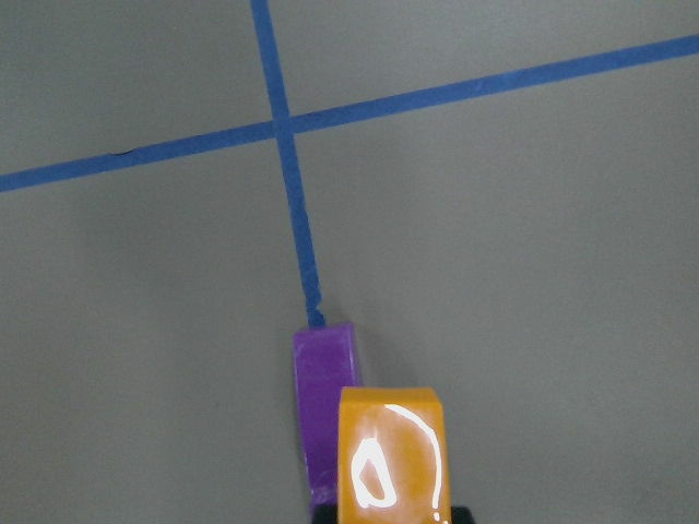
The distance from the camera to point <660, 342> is 26.6 centimeters.
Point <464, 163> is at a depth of 27.4 centimeters.
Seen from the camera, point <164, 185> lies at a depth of 29.0 centimeters.
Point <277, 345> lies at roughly 28.5 centimeters from the camera.
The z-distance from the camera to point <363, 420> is 15.1 centimeters.
